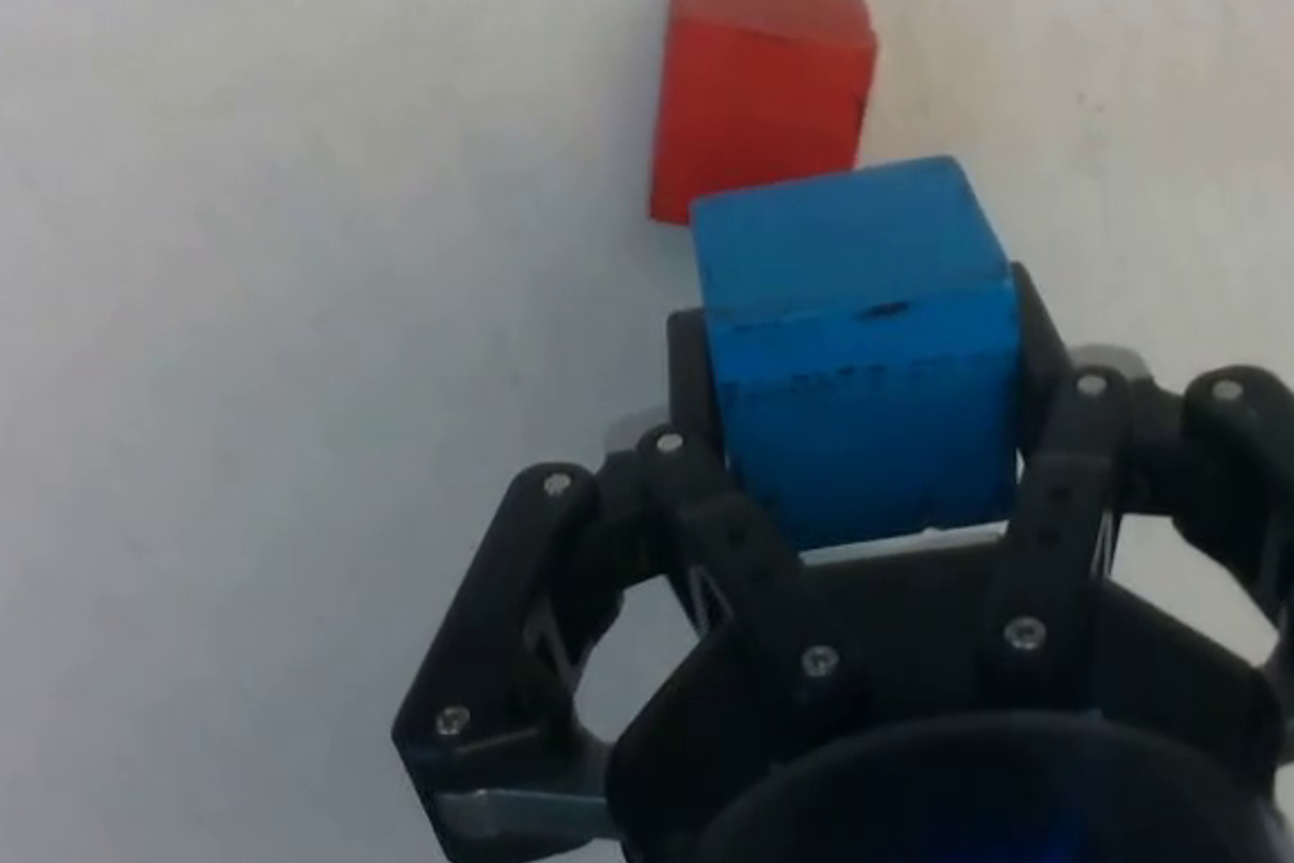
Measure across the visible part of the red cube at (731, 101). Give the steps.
Physical size ≈ 4.6 cm
Endpoints: (662, 94), (860, 115)
Size in the image = √((860 - 662)² + (115 - 94)²) = 199 px
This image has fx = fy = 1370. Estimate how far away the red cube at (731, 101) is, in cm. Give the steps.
Distance = focal length × physical size / size in the image = 1370 × 4.6 / 199 = 31.7 cm
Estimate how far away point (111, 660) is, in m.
0.484
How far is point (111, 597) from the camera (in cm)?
46.8
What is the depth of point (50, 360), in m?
0.417
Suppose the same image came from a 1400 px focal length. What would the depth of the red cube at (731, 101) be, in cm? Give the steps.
Distance = focal length × physical size / size in the image = 1400 × 4.6 / 199 = 32.4 cm
